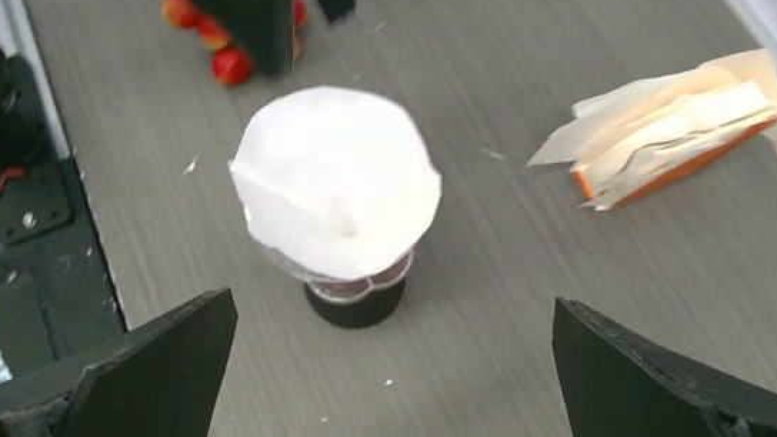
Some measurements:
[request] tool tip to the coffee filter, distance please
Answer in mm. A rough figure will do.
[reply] 163
